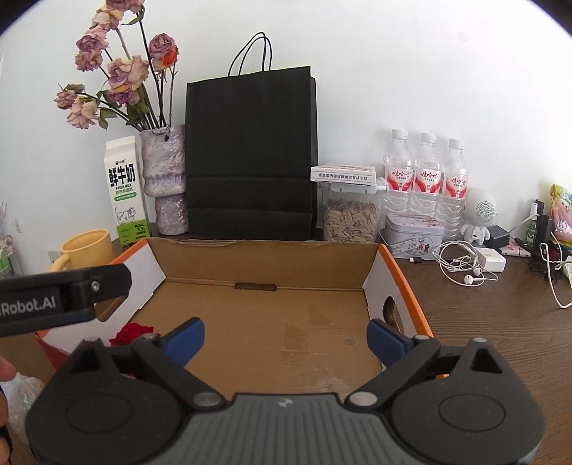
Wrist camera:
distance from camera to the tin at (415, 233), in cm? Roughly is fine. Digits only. 42
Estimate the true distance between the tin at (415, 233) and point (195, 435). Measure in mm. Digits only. 458
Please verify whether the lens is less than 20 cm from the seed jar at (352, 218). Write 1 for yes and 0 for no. 0
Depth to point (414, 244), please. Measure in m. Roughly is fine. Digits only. 0.43
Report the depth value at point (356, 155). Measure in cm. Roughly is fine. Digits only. 51
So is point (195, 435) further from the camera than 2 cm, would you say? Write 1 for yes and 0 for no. 1
